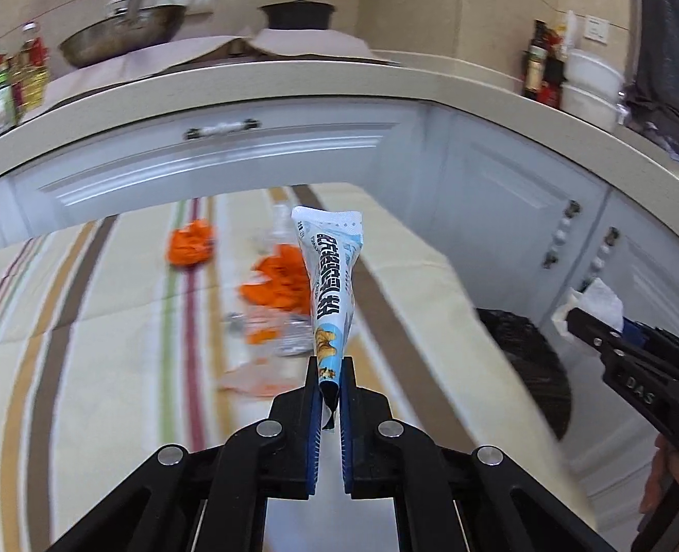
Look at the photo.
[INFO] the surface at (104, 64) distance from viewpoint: 15 in
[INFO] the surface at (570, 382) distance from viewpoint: 17 in
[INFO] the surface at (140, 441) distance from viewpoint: 6 in
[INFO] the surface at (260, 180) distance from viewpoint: 21 in
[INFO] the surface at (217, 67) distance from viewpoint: 14 in
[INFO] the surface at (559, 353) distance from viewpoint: 17 in
